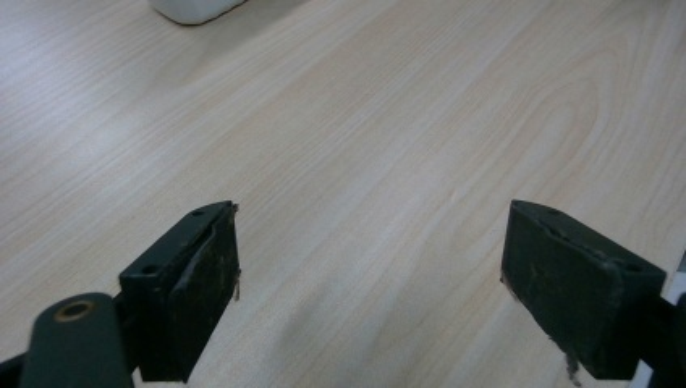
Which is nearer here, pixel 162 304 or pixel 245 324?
pixel 162 304

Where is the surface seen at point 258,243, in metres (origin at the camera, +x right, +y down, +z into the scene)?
(-0.035, 0.020, 0.146)

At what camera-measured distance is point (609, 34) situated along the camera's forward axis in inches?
7.91

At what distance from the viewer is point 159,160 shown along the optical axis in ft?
0.573

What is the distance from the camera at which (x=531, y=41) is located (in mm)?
203

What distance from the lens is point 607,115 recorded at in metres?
0.169

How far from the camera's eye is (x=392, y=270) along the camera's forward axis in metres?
0.136

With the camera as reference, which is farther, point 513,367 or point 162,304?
point 513,367

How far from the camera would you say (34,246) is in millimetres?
153

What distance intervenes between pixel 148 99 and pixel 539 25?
0.236 meters

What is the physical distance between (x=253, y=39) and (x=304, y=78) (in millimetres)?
54

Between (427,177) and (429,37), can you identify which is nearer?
(427,177)

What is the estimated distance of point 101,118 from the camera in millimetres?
194

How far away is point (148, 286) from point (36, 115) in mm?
207

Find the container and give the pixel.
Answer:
(194, 8)

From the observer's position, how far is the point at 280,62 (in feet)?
0.686

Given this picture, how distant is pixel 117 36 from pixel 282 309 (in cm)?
22.7

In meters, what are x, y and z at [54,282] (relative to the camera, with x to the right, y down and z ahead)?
(-0.119, 0.036, 0.143)
